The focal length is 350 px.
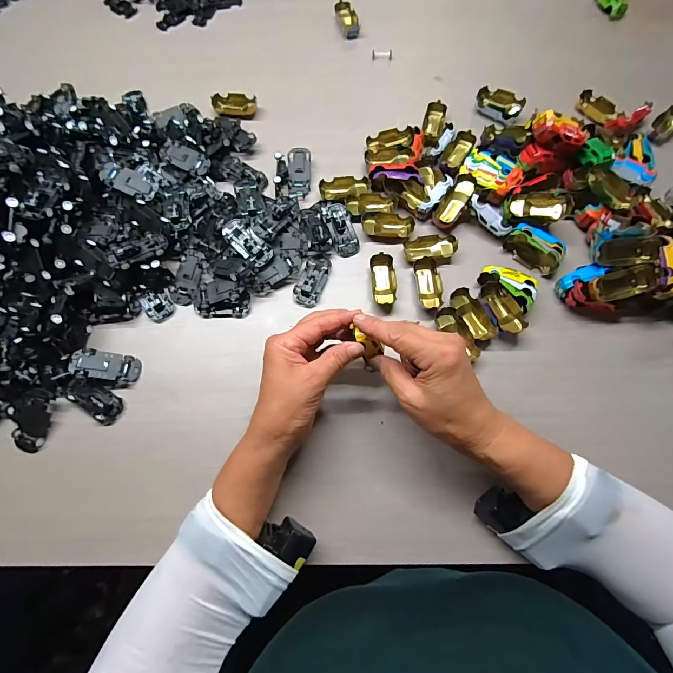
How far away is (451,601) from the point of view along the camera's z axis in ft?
0.749

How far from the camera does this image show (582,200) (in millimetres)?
432

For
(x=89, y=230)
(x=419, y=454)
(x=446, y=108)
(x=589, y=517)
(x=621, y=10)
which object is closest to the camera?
(x=589, y=517)

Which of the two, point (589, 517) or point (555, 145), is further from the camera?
point (555, 145)

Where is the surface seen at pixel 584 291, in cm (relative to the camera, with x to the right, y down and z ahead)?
(27.1, -4.9, 38.3)

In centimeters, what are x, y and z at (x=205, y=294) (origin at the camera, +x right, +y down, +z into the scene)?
(-15.1, -4.8, 40.3)

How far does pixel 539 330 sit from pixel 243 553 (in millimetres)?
375

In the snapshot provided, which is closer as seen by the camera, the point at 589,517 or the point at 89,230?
the point at 589,517

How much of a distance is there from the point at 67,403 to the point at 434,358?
381mm

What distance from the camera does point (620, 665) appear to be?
0.191 meters

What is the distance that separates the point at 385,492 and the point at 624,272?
352 millimetres

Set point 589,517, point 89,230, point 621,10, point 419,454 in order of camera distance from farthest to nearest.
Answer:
point 621,10, point 89,230, point 419,454, point 589,517

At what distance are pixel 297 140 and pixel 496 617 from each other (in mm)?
551

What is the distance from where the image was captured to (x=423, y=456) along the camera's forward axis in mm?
355

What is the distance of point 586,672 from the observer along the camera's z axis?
0.603 feet

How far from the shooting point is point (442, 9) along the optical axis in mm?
602

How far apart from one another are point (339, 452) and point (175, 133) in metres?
0.456

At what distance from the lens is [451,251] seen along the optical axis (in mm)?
428

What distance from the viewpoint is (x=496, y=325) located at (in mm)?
387

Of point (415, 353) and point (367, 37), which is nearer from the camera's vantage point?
point (415, 353)

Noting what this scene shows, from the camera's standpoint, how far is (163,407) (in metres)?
0.378

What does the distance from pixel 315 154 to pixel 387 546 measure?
48.1 cm

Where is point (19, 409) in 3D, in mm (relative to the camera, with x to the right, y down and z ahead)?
(-338, 78, 373)
